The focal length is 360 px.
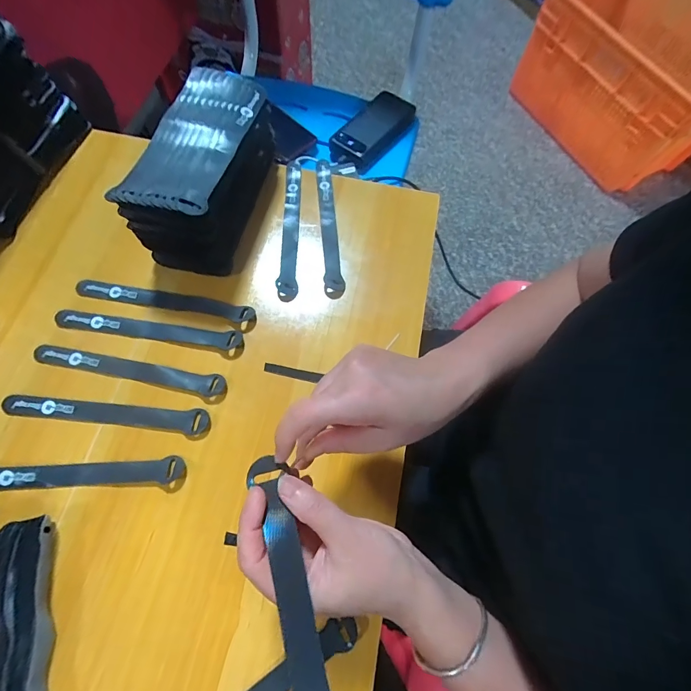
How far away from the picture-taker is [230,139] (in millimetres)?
390

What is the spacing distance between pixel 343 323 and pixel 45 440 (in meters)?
0.322

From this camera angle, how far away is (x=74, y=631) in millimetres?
304

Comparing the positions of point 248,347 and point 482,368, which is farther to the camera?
point 248,347

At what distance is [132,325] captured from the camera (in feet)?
1.319

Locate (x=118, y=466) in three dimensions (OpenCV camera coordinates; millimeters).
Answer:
(-217, 116, 348)

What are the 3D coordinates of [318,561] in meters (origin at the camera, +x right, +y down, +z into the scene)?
(-0.017, 0.131, 0.220)

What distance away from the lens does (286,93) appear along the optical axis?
0.713m

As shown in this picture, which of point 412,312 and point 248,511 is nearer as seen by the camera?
point 248,511

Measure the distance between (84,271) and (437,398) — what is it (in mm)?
431

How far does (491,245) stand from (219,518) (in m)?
1.137

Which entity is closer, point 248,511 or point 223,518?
point 248,511

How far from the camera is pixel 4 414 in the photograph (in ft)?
1.209

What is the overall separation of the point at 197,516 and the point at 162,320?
8.20 inches

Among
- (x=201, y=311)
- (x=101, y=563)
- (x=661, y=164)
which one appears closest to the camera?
(x=101, y=563)

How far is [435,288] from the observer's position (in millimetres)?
1052

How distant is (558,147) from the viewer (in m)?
1.736

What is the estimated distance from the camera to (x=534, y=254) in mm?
1221

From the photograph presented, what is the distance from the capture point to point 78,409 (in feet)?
1.215

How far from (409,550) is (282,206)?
1.356 ft

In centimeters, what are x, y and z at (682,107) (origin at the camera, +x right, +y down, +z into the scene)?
(130.8, -92.4, 141.3)

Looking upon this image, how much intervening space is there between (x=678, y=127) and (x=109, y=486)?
216.5cm

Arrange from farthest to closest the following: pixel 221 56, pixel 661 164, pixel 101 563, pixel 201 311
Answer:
pixel 661 164, pixel 221 56, pixel 201 311, pixel 101 563
